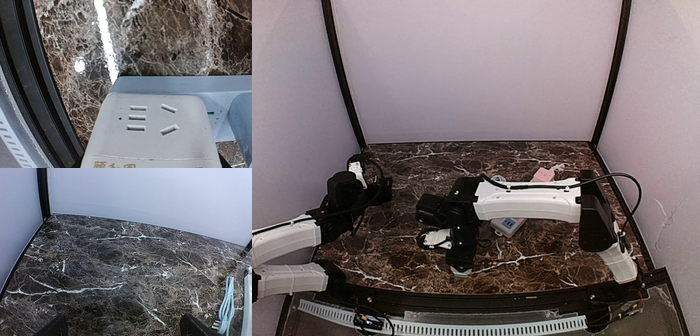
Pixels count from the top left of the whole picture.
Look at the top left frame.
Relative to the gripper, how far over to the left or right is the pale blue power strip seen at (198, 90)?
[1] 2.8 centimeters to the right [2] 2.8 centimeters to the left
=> 1
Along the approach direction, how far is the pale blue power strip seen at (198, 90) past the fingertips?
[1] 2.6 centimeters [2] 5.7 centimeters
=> 1
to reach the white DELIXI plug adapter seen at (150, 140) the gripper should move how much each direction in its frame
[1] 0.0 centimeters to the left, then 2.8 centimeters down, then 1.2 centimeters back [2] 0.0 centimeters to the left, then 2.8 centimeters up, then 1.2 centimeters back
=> 2
